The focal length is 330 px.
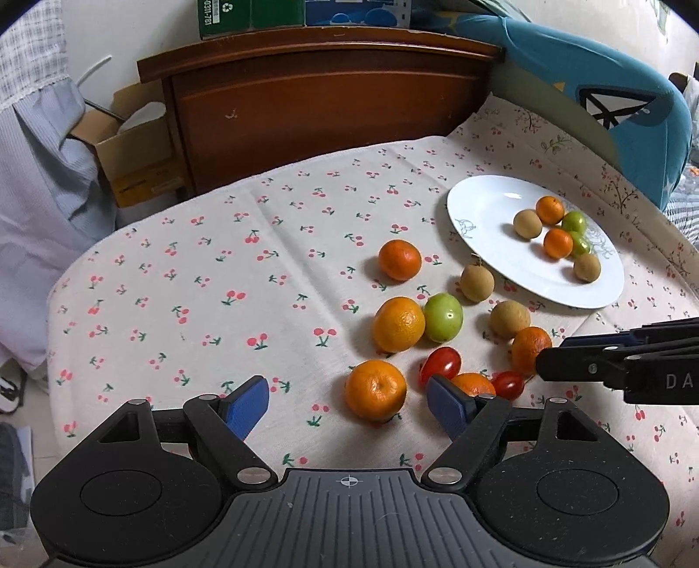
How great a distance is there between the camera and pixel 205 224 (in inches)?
11.07

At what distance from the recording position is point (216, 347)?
203 mm

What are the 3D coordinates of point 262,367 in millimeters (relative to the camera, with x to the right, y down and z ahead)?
(-55, 41, 196)

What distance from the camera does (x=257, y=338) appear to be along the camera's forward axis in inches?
8.20

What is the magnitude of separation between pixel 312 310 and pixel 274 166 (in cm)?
26.2

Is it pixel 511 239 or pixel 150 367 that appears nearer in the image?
pixel 150 367

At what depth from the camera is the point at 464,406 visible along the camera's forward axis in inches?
4.10

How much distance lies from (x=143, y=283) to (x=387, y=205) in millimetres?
238

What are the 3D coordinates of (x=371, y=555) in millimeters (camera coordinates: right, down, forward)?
(3, 39, 39)

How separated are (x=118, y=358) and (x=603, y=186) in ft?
1.74

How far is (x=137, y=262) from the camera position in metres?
0.25

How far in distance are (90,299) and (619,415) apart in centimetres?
43.5

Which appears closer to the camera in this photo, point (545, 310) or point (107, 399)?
point (107, 399)

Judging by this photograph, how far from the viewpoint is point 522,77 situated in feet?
1.14

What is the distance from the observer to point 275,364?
0.20 meters

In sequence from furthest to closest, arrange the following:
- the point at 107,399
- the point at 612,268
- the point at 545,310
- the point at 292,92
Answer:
the point at 292,92 > the point at 612,268 > the point at 545,310 > the point at 107,399

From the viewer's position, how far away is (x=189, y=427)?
80 mm

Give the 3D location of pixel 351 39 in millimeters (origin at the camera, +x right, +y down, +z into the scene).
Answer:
(2, -301, 286)

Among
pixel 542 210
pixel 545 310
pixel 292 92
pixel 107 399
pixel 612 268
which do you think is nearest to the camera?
pixel 107 399

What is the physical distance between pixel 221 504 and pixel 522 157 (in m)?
0.48

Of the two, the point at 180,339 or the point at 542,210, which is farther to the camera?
the point at 542,210

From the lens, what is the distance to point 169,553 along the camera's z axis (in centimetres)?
3.5

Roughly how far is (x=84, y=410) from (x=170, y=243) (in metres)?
0.17
